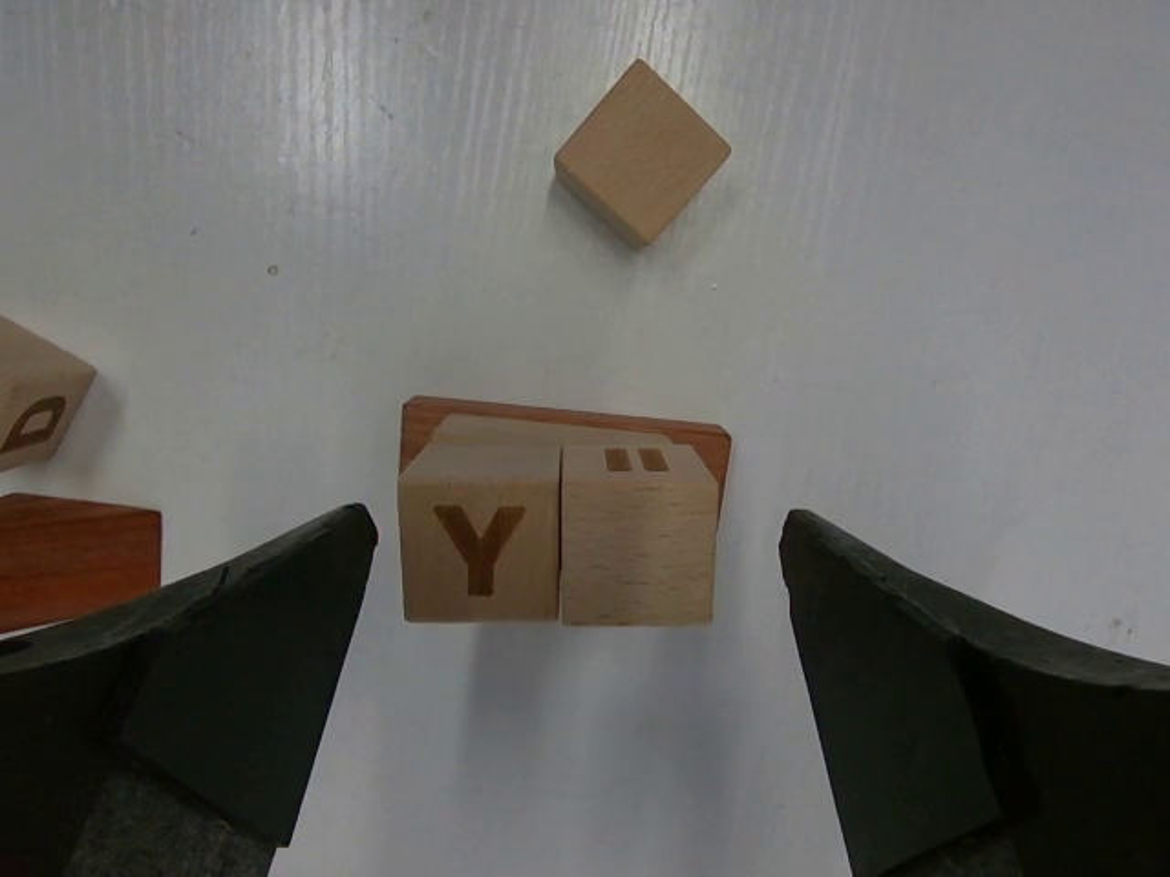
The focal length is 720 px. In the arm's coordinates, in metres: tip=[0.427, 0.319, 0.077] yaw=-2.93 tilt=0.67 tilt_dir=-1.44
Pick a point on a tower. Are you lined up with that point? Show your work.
Tower: at (562, 521)
Where the gripper would land, going straight down: (574, 523)
Error right in the image ≈ -0.002 m
Error up in the image ≈ 0.006 m
Image right, in the arm's axes = (cos(yaw), sin(yaw)) = (cos(-2.93), sin(-2.93)) = (-0.978, -0.210)
Image up, in the arm's axes = (-sin(yaw), cos(yaw)) = (0.210, -0.978)
Move = error right * image right + error up * image up = -0.002 * (-0.978, -0.210) + 0.006 * (0.210, -0.978) = (0.003, -0.005) m
Goal = tip + move = (0.427, 0.319) + (0.003, -0.005) = (0.430, 0.314) m
Distance to move = sqrt(0.003^2 + (-0.005)^2) = 0.006 m
Lined up (within 0.02 m)? 0.006 < 0.02, so yes
